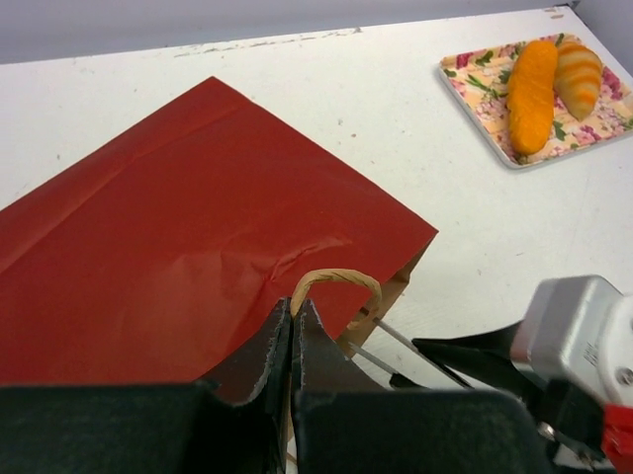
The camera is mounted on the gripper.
The point at (124,232) is how far from the point at (67,250)?
a) 0.036 m
b) 0.022 m

a

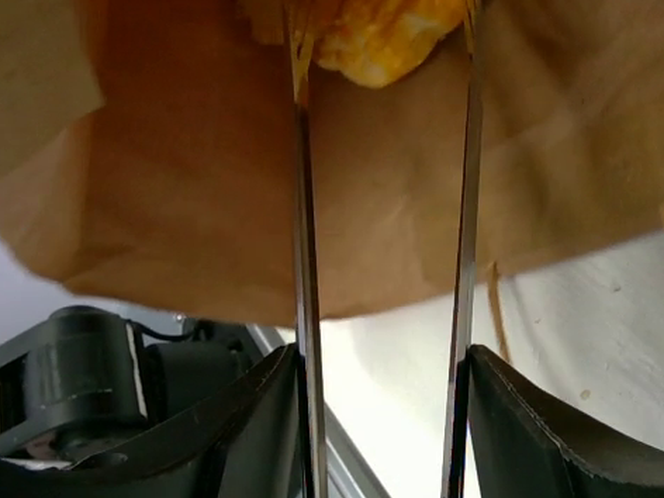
The point at (186,494) is how far from the point at (10,128)?
a) 0.012 m
b) 0.057 m
c) 0.026 m
d) 0.124 m

d

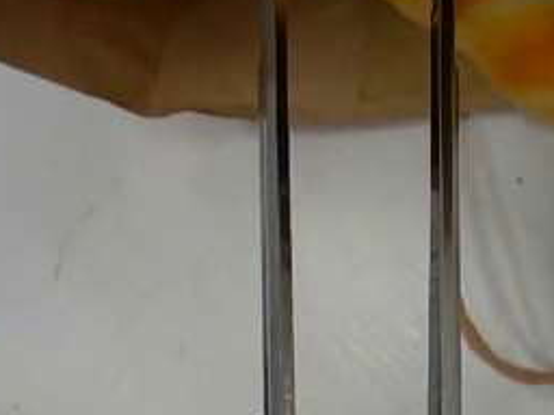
The point at (191,202) is how far from the point at (113,364)?
a) 0.081 m
b) 0.153 m

a

